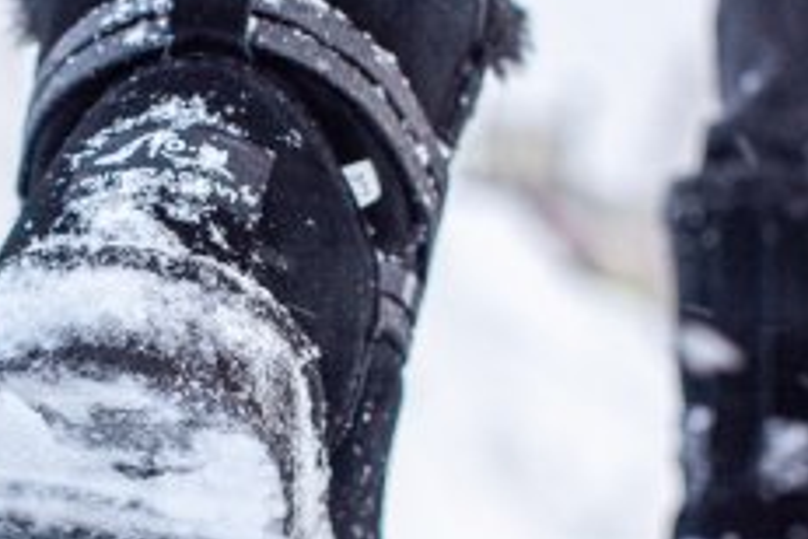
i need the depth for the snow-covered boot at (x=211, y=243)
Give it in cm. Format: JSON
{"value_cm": 63}
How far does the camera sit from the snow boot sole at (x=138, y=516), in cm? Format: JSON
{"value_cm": 62}
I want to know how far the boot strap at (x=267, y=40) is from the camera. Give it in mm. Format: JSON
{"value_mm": 665}
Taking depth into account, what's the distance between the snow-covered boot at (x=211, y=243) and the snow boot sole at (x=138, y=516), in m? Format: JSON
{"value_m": 0.07}
